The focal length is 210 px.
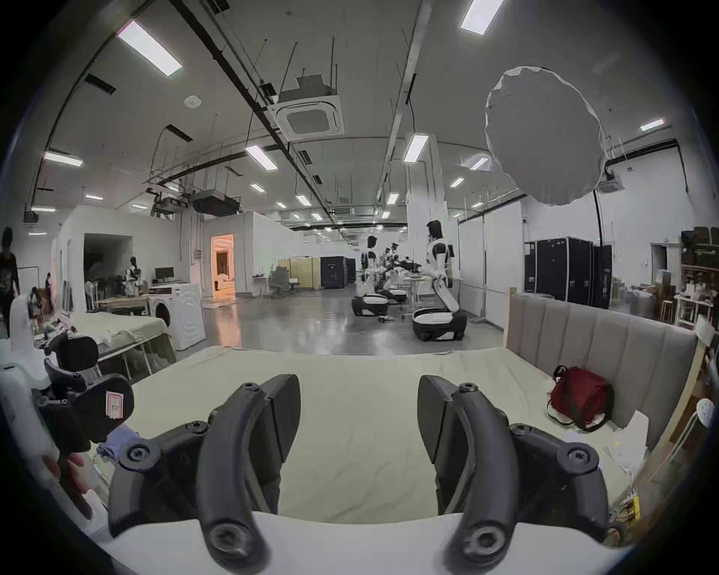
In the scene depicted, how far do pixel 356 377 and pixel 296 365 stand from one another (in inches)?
13.63

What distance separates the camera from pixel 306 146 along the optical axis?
5.952 meters

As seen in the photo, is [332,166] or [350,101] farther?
[332,166]

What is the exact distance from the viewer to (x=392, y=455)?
45.8 cm

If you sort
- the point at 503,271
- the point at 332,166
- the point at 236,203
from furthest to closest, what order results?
the point at 332,166
the point at 236,203
the point at 503,271

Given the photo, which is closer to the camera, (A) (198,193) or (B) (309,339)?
(B) (309,339)

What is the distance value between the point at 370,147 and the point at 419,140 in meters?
3.523

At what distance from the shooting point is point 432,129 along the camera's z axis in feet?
16.320

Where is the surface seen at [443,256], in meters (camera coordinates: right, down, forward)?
(1.010, -0.374, 2.427)

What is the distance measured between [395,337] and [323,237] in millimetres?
6191

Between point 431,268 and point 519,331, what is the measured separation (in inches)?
63.54

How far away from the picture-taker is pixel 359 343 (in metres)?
2.701

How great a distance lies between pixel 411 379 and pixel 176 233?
28.638 feet

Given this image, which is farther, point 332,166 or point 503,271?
point 332,166

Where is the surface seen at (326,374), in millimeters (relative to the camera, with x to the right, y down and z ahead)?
(-160, 419, 961)

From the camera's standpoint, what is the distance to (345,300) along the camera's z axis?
19.699 ft

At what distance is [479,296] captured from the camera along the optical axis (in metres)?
3.299

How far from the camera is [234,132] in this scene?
12.918 ft

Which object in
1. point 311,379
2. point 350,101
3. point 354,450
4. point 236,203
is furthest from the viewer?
point 236,203

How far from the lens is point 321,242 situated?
808.3 centimetres

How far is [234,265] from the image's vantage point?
666.4 centimetres

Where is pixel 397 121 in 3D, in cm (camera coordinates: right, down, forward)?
(82.9, -363.6, 368.2)

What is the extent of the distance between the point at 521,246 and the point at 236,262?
7.798 meters
